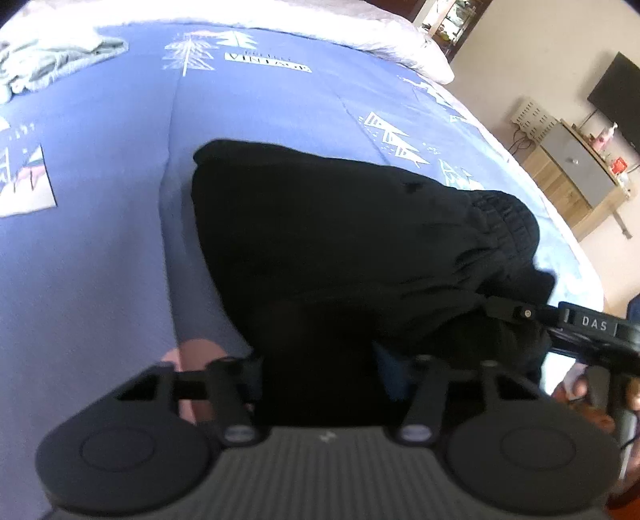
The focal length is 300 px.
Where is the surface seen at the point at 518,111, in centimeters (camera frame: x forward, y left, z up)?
(143.2, -124.2, 106.2)

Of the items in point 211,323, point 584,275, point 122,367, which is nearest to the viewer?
point 122,367

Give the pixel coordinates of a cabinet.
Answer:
[575,168]

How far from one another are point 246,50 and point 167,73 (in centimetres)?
21.6

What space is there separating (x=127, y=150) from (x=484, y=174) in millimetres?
581

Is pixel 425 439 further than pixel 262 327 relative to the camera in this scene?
No

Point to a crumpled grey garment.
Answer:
[52, 60]

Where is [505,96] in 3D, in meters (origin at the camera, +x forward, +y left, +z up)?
(1.502, -1.210, 1.216)

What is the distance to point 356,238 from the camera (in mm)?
165

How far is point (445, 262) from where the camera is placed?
180mm

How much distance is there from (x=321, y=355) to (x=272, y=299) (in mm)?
38

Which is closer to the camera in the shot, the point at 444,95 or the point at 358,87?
the point at 358,87

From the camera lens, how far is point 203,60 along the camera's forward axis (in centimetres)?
37.4

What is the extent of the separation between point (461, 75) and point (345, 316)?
8.122 feet

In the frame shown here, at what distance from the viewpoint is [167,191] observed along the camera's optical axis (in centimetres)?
21.0

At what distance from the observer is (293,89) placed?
40.5 cm

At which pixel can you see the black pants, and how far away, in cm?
(351,240), 16.4 cm

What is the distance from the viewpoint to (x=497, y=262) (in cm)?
20.1

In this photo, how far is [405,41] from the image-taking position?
0.743 meters

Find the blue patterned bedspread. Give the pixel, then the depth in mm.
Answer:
(100, 260), 157 mm

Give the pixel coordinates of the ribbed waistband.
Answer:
(503,216)

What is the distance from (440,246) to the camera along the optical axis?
7.18 inches
